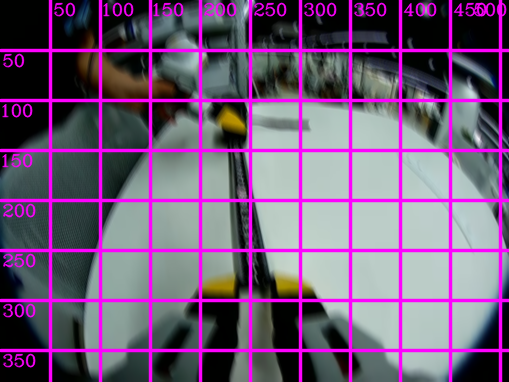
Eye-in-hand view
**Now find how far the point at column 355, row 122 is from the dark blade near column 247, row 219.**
approximately 18.7 inches

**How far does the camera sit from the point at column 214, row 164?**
approximately 9.7 inches

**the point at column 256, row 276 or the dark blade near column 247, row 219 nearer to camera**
the point at column 256, row 276

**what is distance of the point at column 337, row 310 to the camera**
approximately 3.8 inches

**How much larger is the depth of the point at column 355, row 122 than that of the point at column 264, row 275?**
approximately 11.9 inches

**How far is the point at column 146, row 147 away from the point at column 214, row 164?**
approximately 9.7 inches

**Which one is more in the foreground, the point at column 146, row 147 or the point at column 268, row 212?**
the point at column 268, row 212

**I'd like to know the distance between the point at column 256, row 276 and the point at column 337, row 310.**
approximately 2.8 inches

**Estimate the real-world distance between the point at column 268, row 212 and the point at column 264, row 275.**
approximately 2.9 inches

